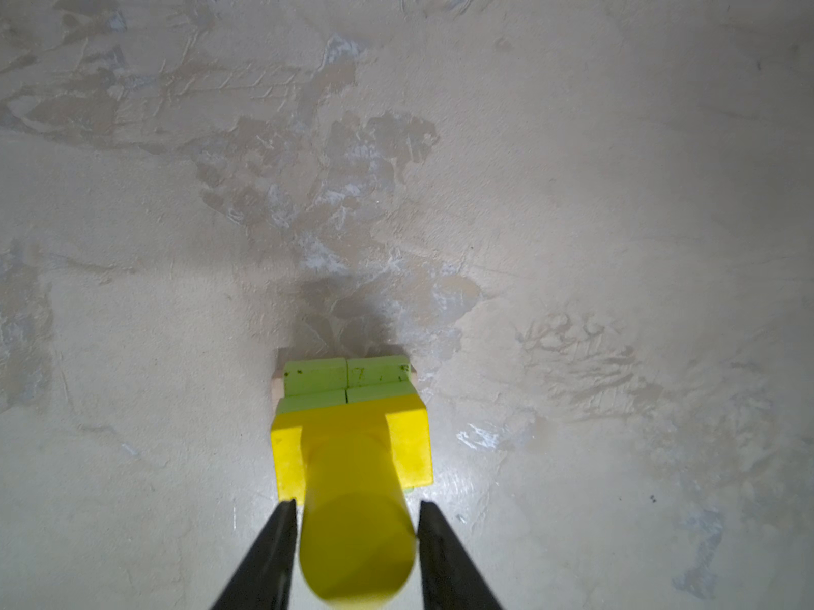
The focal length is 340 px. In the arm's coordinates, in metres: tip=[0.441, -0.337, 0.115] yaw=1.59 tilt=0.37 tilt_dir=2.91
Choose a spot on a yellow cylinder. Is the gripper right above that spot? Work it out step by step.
Yellow cylinder: at (358, 532)
Going straight down, the gripper lands at: (355, 492)
Error right in the image ≈ 0.000 m
Error up in the image ≈ 0.000 m
Image right, in the arm's axes = (cos(yaw), sin(yaw)) = (cos(1.59), sin(1.59)) = (-0.019, 1.000)
Image up, in the arm's axes = (-sin(yaw), cos(yaw)) = (-1.000, -0.019)
Move = error right × image right + error up × image up = 0.000 × (-0.019, 1.000) + 0.000 × (-1.000, -0.019) = (0.000, 0.000) m
Target = tip + move = (0.441, -0.337) + (0.000, 0.000) = (0.441, -0.337) m
Distance to move = √(0.000² + 0.000²) = 0.000 m
Lined up (within 0.02 m)? 0.000 < 0.02, so yes
